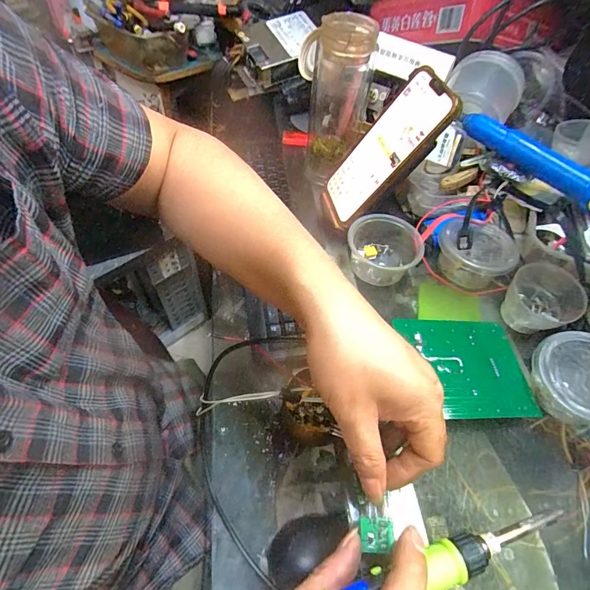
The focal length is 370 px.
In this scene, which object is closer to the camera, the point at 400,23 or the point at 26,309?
the point at 26,309

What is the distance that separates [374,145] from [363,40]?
0.319 feet

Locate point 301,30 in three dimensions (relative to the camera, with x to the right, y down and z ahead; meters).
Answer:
(0.010, -0.429, 0.605)

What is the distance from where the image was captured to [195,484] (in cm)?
45.0

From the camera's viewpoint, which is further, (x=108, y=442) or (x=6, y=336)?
(x=108, y=442)

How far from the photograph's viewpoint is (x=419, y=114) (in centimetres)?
36.1

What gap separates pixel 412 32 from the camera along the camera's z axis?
49.1cm

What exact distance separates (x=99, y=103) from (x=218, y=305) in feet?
3.36

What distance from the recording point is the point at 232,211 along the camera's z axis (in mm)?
308

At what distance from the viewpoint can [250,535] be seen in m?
0.37

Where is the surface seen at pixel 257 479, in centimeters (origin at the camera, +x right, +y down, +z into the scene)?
(-4.0, 19.8, 40.0)

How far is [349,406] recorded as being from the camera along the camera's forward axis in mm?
237

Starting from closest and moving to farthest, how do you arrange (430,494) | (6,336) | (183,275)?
1. (6,336)
2. (430,494)
3. (183,275)

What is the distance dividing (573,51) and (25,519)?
0.69 m

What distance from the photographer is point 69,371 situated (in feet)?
0.98

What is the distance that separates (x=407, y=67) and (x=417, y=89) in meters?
0.14

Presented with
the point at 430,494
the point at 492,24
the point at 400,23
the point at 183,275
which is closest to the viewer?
the point at 430,494

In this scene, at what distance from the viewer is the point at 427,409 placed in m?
0.23

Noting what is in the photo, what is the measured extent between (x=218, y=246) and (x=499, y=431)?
350 mm

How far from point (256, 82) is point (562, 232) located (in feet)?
1.64

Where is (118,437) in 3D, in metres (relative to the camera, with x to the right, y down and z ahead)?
(-0.150, 0.121, 0.317)

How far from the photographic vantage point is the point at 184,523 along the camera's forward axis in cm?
42.7

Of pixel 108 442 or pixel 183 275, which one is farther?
pixel 183 275
